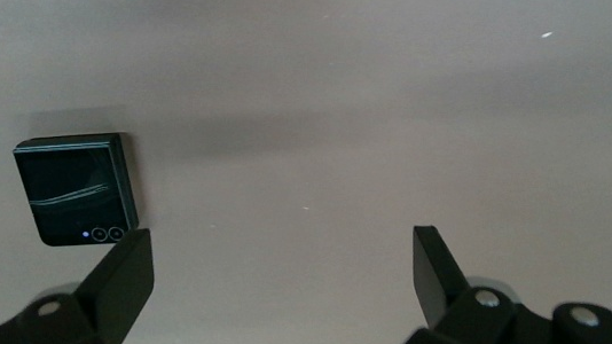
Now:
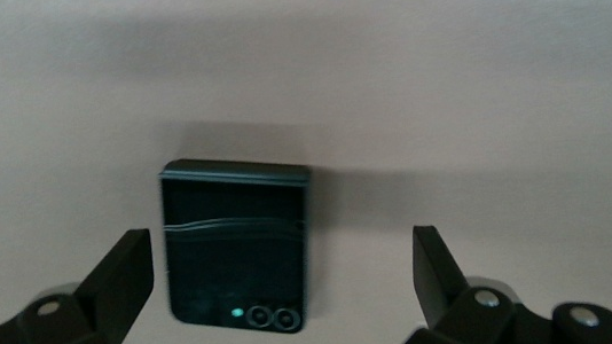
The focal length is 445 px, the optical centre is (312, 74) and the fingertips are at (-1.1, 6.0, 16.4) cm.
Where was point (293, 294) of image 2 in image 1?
[119, 217]
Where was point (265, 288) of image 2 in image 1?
[99, 215]
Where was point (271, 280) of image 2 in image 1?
[102, 210]
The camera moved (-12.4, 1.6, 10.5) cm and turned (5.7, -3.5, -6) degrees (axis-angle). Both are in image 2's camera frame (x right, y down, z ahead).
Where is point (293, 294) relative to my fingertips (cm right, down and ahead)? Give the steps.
In image 1: (119, 217)
Lens distortion: small
Without the rotation = (119, 217) rotated by (-5.7, 3.5, 6) degrees = (128, 243)
Shift in x = 128 - 293 = -165 px
Pixels from centre = 128 - 312 = -184 px
Depth = (focal length · move right - pixels from centre · move ahead) / shift = (445 · (-12.4) - (-184) · 10.5) / (-165) = (-5518 - (-1932)) / (-165) = -3586 / (-165) = 21.7 cm
Right of the camera = (x - centre x) · depth / focal length = (293 - 312) · 21.7 / 445 = -0.9 cm
Down from the camera = (y - centre y) · depth / focal length = (294 - 74) · 21.7 / 445 = 10.7 cm
From the fingertips = (right, down, depth) - fingertips = (-0.9, 10.7, 21.7) - (-1.1, 6.0, 16.4) = (0.2, 4.7, 5.3) cm
Would the fingertips close on that exact spot? no
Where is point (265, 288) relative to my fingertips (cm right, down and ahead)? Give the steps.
In image 1: (99, 215)
Lens distortion: small
Without the rotation = (99, 215) rotated by (-5.7, 3.5, 6) degrees = (109, 238)
Shift in x = 109 - 265 = -156 px
Pixels from centre = 109 - 312 = -203 px
Depth = (focal length · move right - pixels from centre · move ahead) / shift = (445 · (-12.4) - (-203) · 10.5) / (-156) = (-5518 - (-2131.5)) / (-156) = -3386.5 / (-156) = 21.7 cm
Right of the camera = (x - centre x) · depth / focal length = (265 - 312) · 21.7 / 445 = -2.3 cm
Down from the camera = (y - centre y) · depth / focal length = (288 - 74) · 21.7 / 445 = 10.4 cm
From the fingertips = (right, down, depth) - fingertips = (-2.3, 10.4, 21.7) - (-1.1, 6.0, 16.4) = (-1.2, 4.4, 5.3) cm
Would the fingertips close on that exact spot? no
